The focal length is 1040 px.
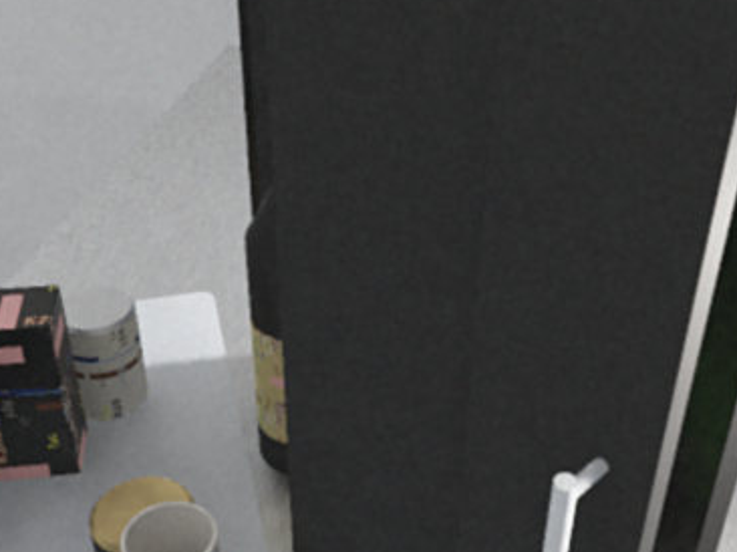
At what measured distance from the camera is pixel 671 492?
31.11 inches

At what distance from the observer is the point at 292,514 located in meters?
0.806

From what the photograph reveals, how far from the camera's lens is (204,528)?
2.634 feet

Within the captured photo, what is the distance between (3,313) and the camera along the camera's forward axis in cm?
86.7

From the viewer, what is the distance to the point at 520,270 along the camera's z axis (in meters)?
0.493

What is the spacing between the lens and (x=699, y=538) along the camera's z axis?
2.342ft

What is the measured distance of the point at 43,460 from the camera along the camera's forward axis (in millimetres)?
934

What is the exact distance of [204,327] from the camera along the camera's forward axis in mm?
1126
